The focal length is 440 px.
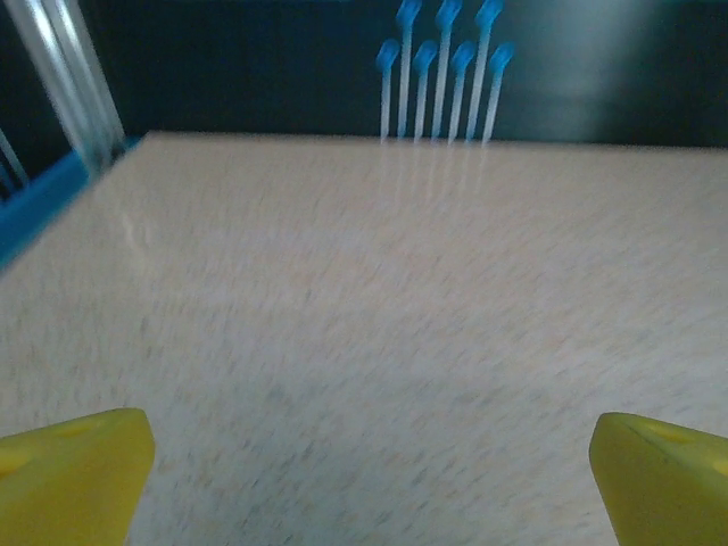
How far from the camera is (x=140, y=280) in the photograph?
30.7 centimetres

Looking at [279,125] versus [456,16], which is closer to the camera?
[456,16]

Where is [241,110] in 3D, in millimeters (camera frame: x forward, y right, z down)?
(479, -133, -175)

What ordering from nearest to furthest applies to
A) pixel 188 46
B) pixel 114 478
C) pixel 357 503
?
pixel 114 478, pixel 357 503, pixel 188 46

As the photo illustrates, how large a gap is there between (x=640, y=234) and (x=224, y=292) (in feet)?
1.050

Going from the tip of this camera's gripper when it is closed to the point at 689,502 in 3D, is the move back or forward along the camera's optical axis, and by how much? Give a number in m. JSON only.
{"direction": "back", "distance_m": 0.027}

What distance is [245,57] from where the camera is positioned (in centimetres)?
44.4

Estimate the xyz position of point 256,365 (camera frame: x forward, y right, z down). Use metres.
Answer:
(0.251, -0.061, 0.053)

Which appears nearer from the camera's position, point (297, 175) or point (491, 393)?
point (491, 393)

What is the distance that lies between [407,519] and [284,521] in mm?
53

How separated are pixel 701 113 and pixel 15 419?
61.2 cm

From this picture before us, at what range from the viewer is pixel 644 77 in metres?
0.427

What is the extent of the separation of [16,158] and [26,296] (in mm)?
192

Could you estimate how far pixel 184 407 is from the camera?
0.756ft

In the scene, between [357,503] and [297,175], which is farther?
[297,175]

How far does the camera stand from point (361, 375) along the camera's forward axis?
0.246 meters

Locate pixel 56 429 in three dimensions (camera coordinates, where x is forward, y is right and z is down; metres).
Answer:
(0.080, -0.056, 0.029)

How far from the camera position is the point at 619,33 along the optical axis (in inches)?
15.96

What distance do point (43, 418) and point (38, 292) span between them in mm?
111

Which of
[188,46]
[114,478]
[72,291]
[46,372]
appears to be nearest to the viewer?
[114,478]

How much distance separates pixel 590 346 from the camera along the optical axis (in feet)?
0.859

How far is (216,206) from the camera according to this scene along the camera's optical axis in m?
0.381

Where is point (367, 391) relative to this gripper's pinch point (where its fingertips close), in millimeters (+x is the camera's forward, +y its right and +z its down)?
(145, 1, 30)

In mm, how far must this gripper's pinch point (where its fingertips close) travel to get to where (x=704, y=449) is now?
59

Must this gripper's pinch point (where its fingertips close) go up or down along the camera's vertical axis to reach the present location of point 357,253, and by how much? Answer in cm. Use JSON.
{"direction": "up", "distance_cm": 4.9}

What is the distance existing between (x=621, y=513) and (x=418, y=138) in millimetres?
442

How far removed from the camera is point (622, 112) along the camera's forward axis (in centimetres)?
44.8
